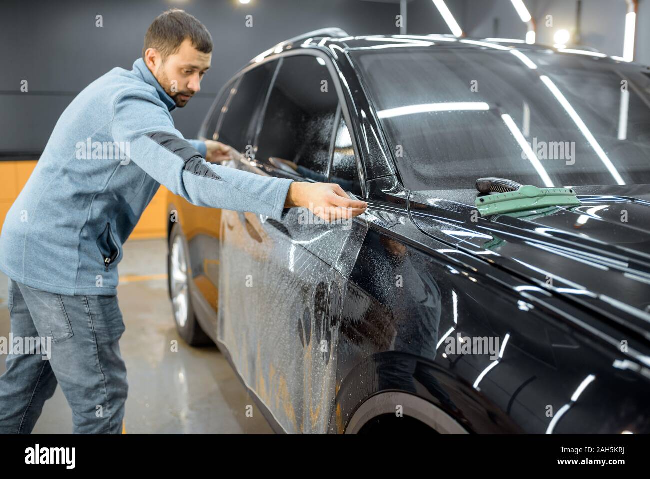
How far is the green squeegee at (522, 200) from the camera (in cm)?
135.6
